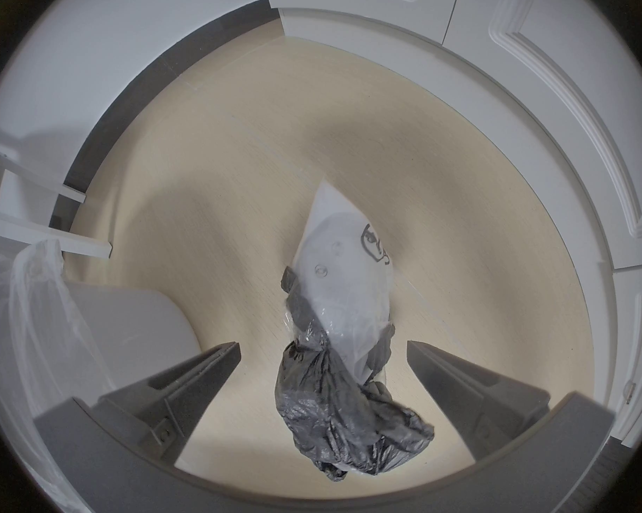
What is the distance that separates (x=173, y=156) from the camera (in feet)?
0.758

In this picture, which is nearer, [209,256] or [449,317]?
[449,317]

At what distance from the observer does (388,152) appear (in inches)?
7.65

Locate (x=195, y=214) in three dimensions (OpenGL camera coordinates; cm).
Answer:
(-16.8, 5.6, -20.9)

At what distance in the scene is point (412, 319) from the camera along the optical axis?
168mm

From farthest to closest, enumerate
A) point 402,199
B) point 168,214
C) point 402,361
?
1. point 168,214
2. point 402,199
3. point 402,361

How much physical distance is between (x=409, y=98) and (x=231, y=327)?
1.320 ft

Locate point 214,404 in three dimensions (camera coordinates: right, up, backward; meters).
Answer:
(-0.139, -0.195, -0.174)

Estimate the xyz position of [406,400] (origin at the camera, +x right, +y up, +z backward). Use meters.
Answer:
(0.094, -0.159, -0.155)

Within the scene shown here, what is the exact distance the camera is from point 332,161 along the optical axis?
19.8 centimetres

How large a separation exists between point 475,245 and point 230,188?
30.4 centimetres

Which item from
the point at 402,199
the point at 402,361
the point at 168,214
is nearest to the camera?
the point at 402,361

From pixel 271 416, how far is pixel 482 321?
26.9cm

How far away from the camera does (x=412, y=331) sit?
0.166 m

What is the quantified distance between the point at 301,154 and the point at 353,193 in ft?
0.271

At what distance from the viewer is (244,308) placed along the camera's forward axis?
0.612 feet

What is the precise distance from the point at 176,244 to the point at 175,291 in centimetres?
6.4

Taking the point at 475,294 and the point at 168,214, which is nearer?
the point at 475,294

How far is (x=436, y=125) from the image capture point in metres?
0.194

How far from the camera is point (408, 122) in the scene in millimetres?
198

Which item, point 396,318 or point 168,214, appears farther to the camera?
point 168,214

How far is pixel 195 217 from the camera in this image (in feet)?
0.684

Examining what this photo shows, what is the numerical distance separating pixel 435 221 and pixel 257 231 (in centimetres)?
19.9
